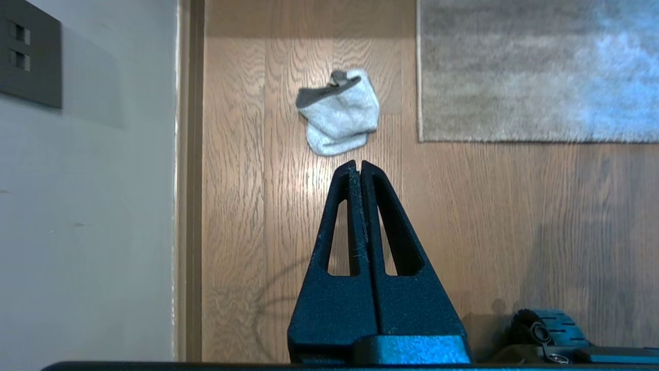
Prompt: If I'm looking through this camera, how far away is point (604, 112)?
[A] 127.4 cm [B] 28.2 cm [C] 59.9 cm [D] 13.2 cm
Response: [C] 59.9 cm

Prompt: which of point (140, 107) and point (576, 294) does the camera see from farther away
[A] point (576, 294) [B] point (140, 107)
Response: [A] point (576, 294)

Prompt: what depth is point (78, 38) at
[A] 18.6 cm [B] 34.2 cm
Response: [B] 34.2 cm

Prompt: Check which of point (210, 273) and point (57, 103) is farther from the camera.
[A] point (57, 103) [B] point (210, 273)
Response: [B] point (210, 273)

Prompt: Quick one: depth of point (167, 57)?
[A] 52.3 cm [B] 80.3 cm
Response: [A] 52.3 cm

